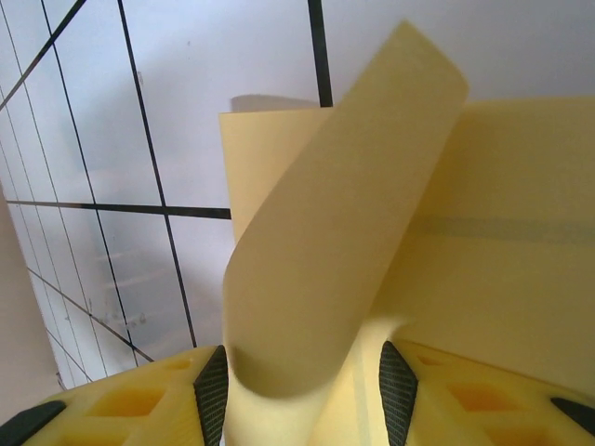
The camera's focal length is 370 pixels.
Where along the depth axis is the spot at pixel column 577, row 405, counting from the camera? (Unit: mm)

61 mm

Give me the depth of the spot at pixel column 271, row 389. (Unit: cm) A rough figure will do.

10 cm

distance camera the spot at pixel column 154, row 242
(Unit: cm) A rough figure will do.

18 cm

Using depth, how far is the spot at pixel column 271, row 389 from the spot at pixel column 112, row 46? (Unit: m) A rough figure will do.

0.16 m

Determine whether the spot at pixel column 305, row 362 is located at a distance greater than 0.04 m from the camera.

Yep

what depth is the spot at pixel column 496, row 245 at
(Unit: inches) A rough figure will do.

3 in

